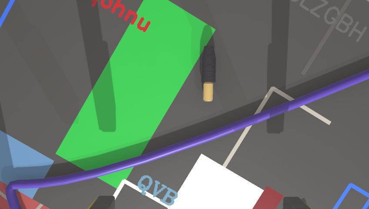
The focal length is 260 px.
Can you tell how far the plug at (208, 71) is from the camera?
A) 12.6 inches
B) 5.8 inches
C) 1.2 inches
D) 2.6 inches
Answer: B
Check whether the distance from the camera to the point at (297, 19) is below 10 inches.
A) Yes
B) No
Answer: A
Give the depth of the point at (119, 181) relative to the camera.
A) 50.0 inches
B) 6.3 inches
C) 25.0 inches
D) 12.5 inches
Answer: B
How far off is the point at (358, 6) from the plug at (208, 71)?
A) 6.6 inches
B) 3.8 inches
Answer: B
How far is the point at (161, 121) from me, looking through this camera?
A) 3.0 inches
B) 12.8 inches
C) 6.2 inches
D) 1.4 inches
Answer: C
is the camera less than 10 inches away from the point at (131, 113)
A) Yes
B) No
Answer: A
